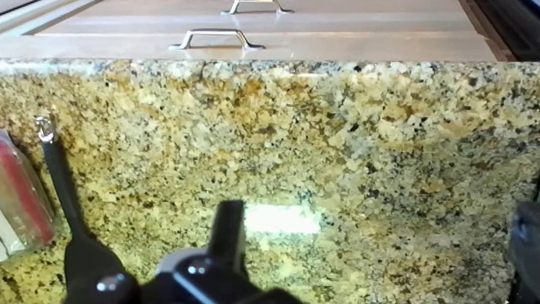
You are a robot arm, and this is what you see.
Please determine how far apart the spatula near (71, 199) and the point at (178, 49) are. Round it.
about 24 centimeters
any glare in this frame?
Yes, a bright reflection near the bottom center.
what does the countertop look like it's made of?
It looks like polished granite.
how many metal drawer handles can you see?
Two metal handles are visible.
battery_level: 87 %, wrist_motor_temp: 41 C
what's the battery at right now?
87 %
